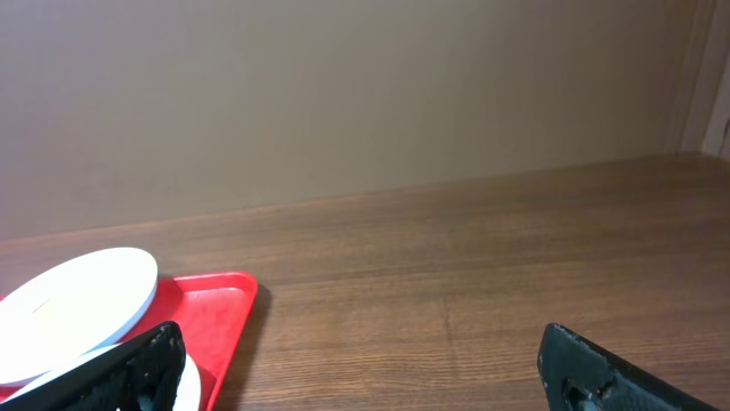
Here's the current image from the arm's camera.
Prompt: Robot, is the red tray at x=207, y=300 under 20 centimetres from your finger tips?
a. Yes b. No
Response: b

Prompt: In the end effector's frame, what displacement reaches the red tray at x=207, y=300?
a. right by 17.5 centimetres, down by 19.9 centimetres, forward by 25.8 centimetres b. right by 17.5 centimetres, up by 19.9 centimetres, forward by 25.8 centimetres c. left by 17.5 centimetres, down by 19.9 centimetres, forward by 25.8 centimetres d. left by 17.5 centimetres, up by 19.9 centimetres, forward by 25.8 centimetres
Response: c

